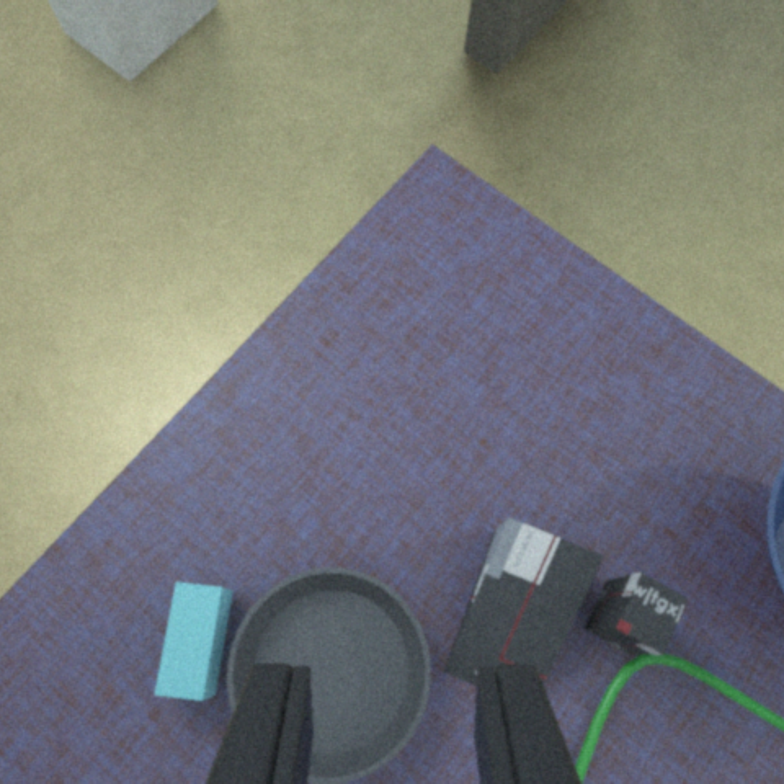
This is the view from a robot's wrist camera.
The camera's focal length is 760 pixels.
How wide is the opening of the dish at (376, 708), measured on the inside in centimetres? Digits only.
11
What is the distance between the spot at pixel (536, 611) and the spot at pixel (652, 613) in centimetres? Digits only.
6
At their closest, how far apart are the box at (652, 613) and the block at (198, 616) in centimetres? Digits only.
21
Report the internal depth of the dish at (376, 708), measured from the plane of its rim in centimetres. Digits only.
2
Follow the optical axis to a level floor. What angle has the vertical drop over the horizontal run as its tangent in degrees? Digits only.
72
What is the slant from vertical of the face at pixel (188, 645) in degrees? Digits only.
90
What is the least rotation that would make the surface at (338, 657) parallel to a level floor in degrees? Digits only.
0
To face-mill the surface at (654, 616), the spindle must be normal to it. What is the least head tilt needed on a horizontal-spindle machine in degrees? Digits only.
90
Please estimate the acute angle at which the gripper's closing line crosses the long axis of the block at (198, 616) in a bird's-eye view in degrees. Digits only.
84
